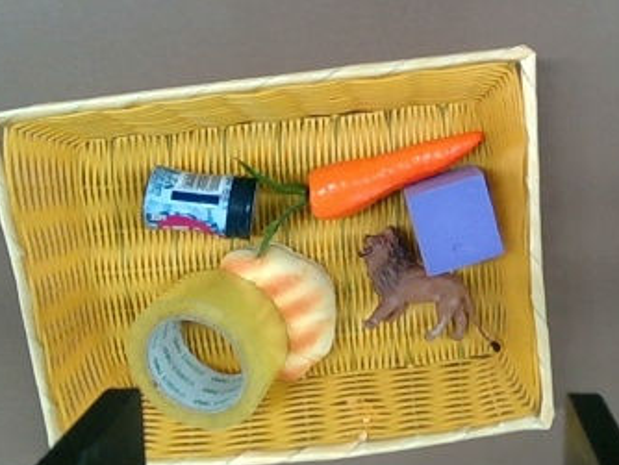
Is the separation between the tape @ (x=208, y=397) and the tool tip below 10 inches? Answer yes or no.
No
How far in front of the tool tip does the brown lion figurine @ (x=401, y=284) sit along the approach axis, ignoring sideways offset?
382 millimeters
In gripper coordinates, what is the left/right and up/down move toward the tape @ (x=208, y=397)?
Left 140 millimeters / down 177 millimeters
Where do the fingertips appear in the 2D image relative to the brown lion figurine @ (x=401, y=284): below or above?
Below
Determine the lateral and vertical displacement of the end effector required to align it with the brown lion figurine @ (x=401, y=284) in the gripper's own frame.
Right 9 millimeters / down 89 millimeters
